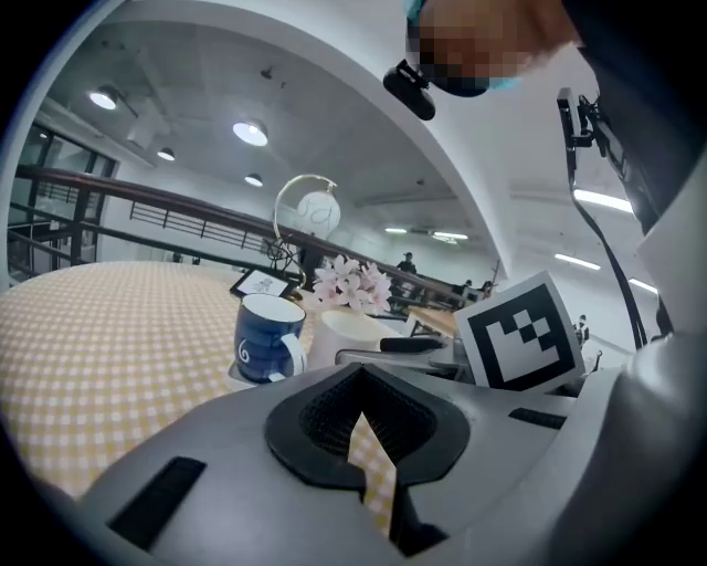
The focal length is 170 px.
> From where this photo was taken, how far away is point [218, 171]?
about 3.44 meters
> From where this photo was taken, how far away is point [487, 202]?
about 1.90 meters
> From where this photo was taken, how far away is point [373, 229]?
about 6.47 meters
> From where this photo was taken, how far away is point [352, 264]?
about 0.37 meters
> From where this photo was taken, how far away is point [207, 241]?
about 4.03 meters
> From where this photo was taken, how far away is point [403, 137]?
about 2.28 meters
